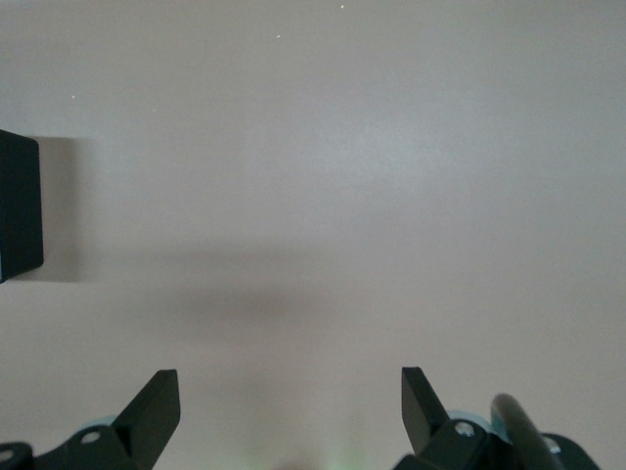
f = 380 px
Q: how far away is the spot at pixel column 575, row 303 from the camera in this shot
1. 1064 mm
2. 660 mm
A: 2. 660 mm
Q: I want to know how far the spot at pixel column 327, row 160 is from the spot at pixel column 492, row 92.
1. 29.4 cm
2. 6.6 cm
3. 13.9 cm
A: 1. 29.4 cm
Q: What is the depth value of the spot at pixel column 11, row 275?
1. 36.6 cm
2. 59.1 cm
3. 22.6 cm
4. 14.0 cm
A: 2. 59.1 cm
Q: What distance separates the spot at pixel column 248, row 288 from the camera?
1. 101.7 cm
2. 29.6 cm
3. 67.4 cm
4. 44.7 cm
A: 3. 67.4 cm
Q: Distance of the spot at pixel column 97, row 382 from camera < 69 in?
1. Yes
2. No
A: 1. Yes
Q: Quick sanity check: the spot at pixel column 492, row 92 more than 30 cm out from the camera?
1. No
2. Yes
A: 2. Yes
